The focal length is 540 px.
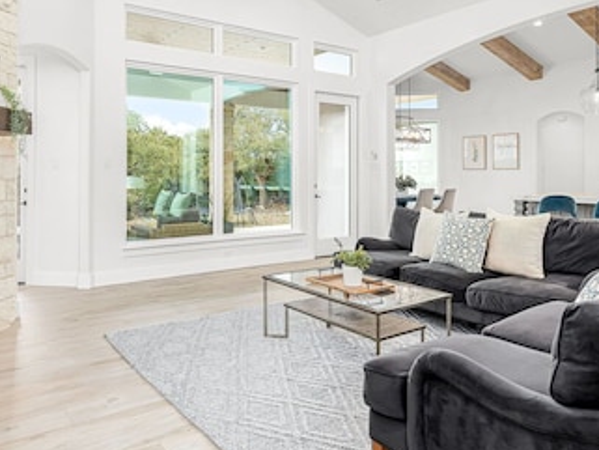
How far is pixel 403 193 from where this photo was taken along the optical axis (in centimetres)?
1165

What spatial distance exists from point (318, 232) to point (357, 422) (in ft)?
15.8

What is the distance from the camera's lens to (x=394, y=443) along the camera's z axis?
2.12m

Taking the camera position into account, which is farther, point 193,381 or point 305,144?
point 305,144

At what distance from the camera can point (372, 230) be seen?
7749 millimetres

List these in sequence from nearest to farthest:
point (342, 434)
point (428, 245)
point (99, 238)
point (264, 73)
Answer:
point (342, 434), point (428, 245), point (99, 238), point (264, 73)

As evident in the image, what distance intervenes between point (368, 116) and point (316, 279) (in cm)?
439

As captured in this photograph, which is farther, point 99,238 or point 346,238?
point 346,238

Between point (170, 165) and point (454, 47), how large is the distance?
3.72 meters

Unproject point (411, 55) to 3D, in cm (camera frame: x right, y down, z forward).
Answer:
(150, -228, 703)

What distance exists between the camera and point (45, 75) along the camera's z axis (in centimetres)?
555

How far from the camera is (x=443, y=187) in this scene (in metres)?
10.7

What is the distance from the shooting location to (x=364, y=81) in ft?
25.0

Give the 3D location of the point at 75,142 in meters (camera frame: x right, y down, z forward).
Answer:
(-2.28, -0.86, 5.54)

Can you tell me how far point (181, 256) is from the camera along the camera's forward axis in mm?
6194

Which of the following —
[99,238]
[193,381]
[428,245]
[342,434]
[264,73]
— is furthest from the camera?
[264,73]

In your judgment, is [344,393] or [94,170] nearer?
[344,393]

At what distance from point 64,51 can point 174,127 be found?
4.67 feet

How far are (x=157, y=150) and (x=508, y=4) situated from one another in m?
4.23

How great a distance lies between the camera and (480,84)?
9.88 m

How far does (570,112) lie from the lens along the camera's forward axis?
8703 millimetres

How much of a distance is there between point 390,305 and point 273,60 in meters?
4.45

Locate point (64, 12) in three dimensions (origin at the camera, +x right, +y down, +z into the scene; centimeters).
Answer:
(-221, -201, 499)
